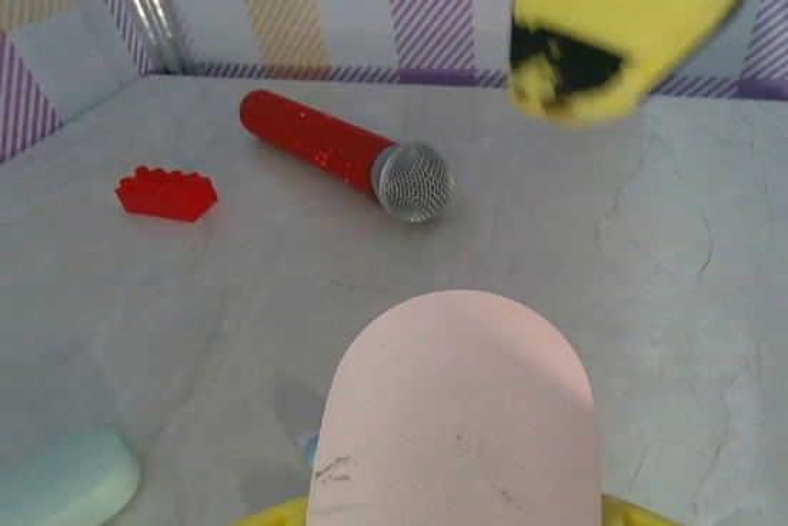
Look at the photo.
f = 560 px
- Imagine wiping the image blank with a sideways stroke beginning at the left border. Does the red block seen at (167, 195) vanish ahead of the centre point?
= yes
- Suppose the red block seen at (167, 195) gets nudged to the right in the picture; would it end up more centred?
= yes
